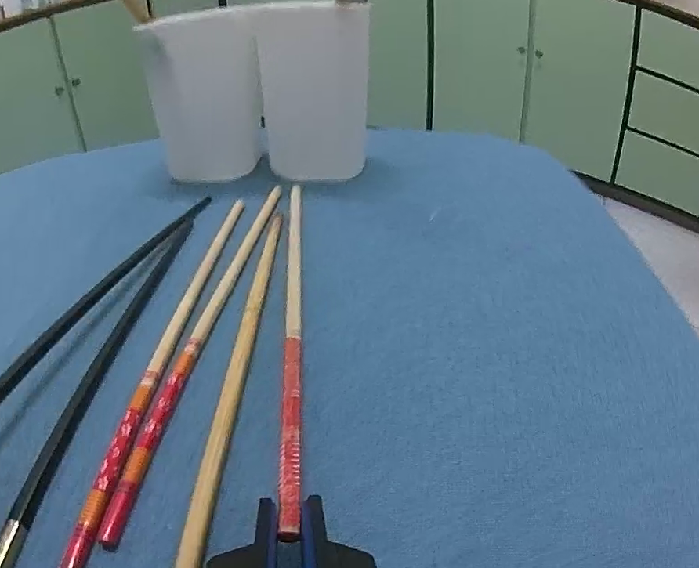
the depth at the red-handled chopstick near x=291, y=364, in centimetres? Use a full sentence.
The red-handled chopstick near x=291, y=364 is at a depth of 17.1 cm.
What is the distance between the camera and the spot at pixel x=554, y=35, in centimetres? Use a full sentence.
In camera coordinates, the spot at pixel x=554, y=35 has a depth of 140.2 cm.
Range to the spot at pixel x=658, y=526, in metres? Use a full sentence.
Measured from the camera, the spot at pixel x=658, y=526 is 0.119 m away.
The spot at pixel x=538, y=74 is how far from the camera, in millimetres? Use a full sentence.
From the lens, the spot at pixel x=538, y=74 is about 1514 mm away.
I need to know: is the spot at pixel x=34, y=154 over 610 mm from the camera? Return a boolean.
True
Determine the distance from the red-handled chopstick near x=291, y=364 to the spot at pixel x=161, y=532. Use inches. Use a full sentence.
The 3D distance between the red-handled chopstick near x=291, y=364 and the spot at pixel x=161, y=532 comes to 3.0 in.
